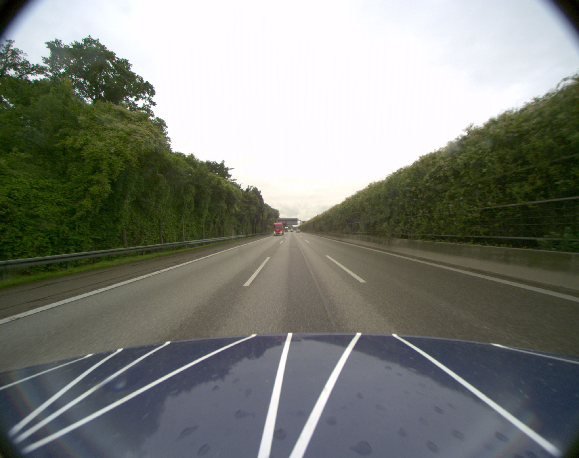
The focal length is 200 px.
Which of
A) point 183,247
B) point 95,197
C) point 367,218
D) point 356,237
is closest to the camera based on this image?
point 95,197

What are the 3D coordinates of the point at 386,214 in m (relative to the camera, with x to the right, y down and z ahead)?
(6.45, -1.11, 13.65)

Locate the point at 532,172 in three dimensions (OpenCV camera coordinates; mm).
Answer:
(6643, -1620, 5577)

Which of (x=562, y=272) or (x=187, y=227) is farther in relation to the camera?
(x=187, y=227)

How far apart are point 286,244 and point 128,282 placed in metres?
15.4

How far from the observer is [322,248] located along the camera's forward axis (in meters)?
16.7

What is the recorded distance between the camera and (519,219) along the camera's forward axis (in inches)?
236

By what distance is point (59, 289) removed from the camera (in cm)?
646

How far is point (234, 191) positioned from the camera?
97.5ft

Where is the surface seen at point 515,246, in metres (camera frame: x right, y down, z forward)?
(6.93, 0.46, 6.27)

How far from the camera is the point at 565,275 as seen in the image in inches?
176

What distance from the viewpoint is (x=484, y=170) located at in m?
6.93

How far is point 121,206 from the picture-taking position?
1243 cm

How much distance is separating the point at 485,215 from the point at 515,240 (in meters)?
1.35

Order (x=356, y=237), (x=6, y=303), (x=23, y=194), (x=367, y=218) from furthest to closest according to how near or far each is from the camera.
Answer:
(x=356, y=237)
(x=367, y=218)
(x=23, y=194)
(x=6, y=303)

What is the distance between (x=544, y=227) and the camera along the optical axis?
5.49 m

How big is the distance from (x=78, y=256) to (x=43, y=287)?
5434 mm

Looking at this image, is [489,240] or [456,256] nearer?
[489,240]

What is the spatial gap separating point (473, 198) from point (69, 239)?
1845cm

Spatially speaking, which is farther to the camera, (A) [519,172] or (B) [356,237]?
(B) [356,237]

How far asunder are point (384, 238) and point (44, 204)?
18.0m

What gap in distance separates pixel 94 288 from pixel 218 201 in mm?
22854

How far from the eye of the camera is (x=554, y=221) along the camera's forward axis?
5165 millimetres
